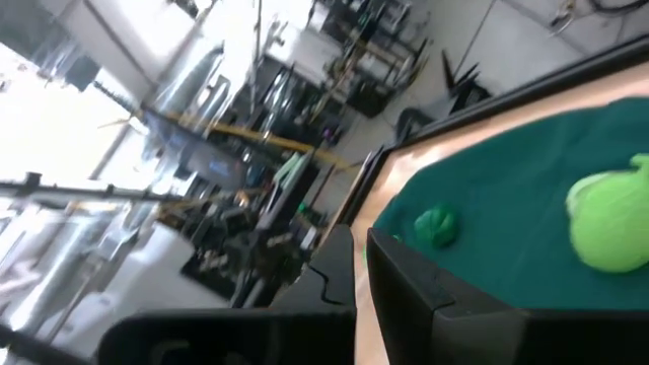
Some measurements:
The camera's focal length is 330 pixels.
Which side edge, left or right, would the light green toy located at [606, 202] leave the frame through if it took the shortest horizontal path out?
right
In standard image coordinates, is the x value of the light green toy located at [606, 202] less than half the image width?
no
